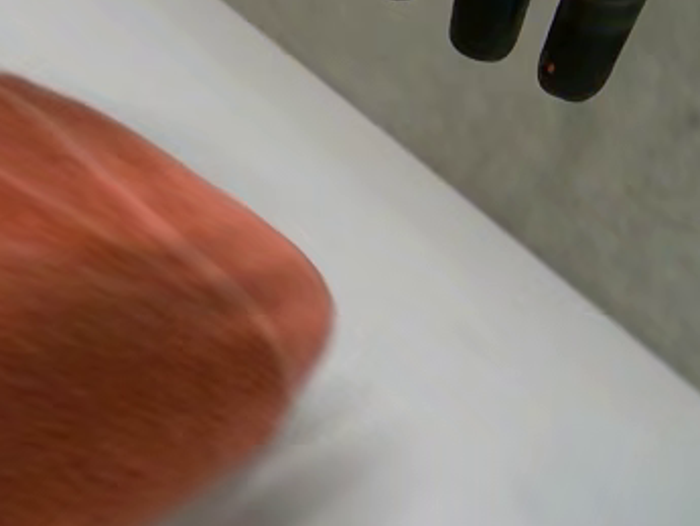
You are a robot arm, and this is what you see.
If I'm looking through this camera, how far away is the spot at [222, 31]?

The spot at [222, 31] lies at roughly 0.703m from the camera.

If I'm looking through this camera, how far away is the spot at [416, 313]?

The spot at [416, 313] lies at roughly 0.428m from the camera.

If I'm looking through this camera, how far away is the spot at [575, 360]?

The spot at [575, 360] lies at roughly 0.521m from the camera.

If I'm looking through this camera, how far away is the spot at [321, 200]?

The spot at [321, 200] lies at roughly 0.485m from the camera.

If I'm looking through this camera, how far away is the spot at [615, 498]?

The spot at [615, 498] lies at roughly 0.390m from the camera.

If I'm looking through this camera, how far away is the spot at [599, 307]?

The spot at [599, 307] lies at roughly 0.669m from the camera.

